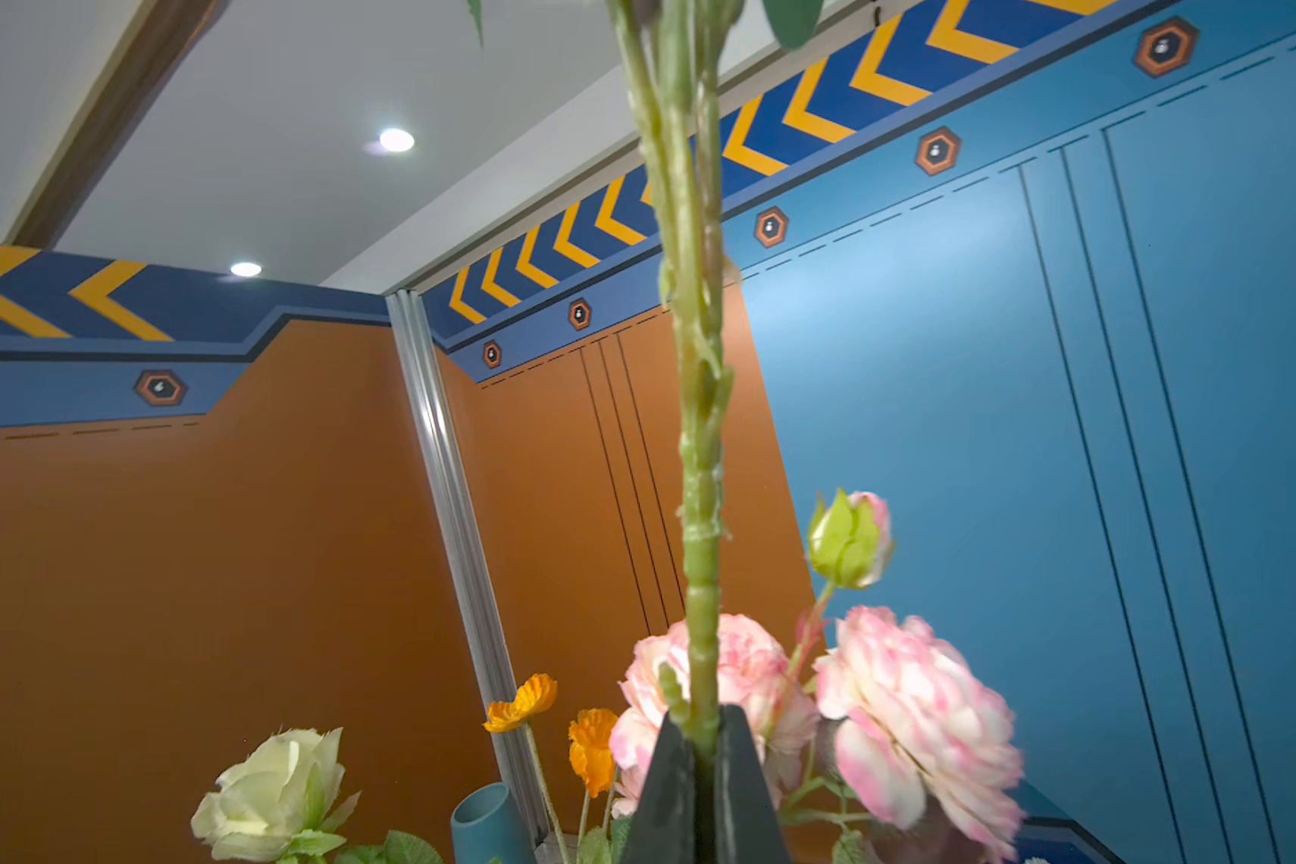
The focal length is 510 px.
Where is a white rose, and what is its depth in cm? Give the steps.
Pixel: (280, 790)
Edge pixels: (252, 753), (295, 835)
Apparent size = √((295 - 252)² + (835 - 753)²) = 93 px
Physical size ≈ 5.3 cm
Depth = focal length · physical size / apparent size = 510 · 5.3 / 93 = 29.1 cm
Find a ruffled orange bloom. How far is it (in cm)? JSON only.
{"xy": [538, 693], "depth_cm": 37.1}
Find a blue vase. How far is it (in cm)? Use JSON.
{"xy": [487, 828], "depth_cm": 60.9}
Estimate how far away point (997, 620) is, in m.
0.578
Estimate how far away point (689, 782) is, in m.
0.074
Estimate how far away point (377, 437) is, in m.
0.845
